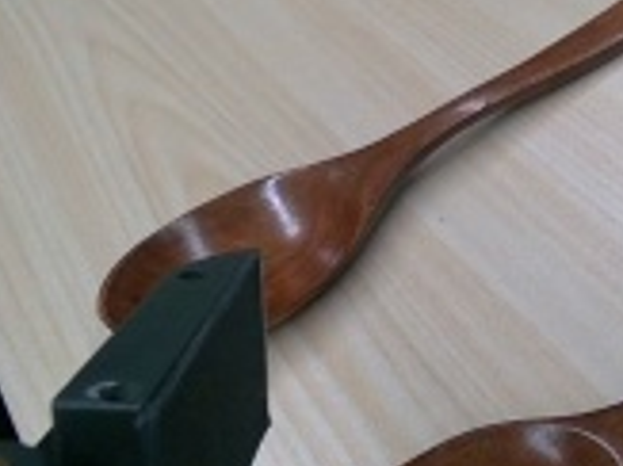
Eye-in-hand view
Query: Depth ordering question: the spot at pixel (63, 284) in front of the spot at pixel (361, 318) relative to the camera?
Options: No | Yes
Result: No
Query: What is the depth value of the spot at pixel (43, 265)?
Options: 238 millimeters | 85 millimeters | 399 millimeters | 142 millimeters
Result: 238 millimeters
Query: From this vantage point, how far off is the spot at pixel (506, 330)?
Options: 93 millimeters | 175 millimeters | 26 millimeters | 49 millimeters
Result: 175 millimeters
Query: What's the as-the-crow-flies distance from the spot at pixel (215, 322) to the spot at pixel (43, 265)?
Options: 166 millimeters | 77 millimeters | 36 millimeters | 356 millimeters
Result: 166 millimeters
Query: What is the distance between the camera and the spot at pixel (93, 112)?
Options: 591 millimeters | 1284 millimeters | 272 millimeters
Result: 272 millimeters
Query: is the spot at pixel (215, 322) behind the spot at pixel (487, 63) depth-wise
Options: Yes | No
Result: No
